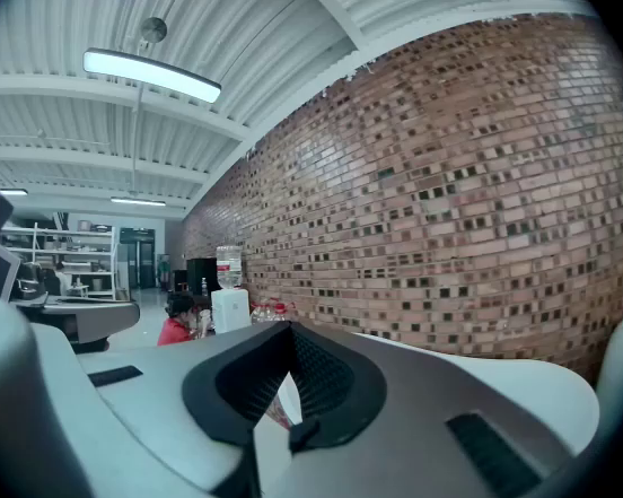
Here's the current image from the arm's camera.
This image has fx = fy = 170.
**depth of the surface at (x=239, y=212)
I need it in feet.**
6.4

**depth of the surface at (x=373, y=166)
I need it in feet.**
3.1

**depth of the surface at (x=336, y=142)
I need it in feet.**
3.6

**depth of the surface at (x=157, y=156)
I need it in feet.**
6.5

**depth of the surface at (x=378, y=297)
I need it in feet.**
3.2

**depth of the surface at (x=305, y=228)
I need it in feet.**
4.3

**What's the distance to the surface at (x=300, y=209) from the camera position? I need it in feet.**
4.3

